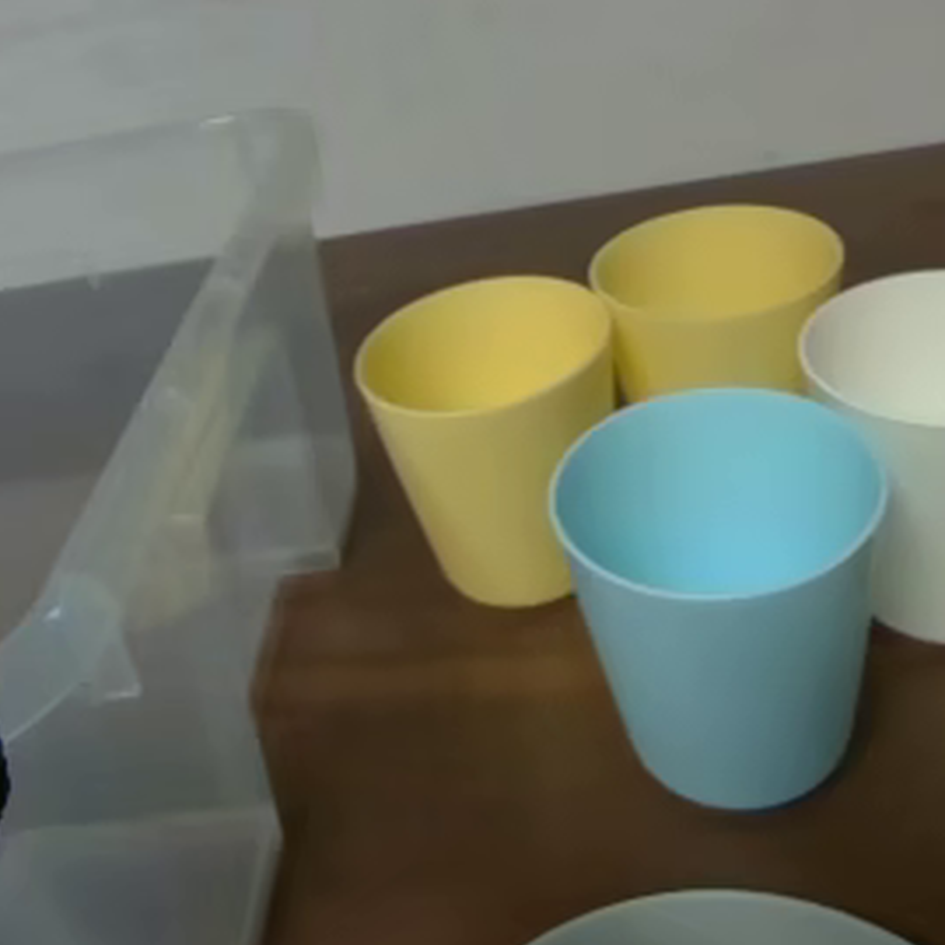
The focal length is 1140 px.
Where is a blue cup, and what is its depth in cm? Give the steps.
Position in the image: (719, 488)
Edges: (721, 390), (721, 806)
Size in the image = 806 − 390 = 416 px
Physical size ≈ 10.0 cm
Depth = focal length × physical size / size in the image = 1140 × 10.0 / 416 = 27.4 cm
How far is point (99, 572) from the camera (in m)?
0.185
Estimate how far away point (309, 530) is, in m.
0.376
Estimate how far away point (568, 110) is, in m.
0.586
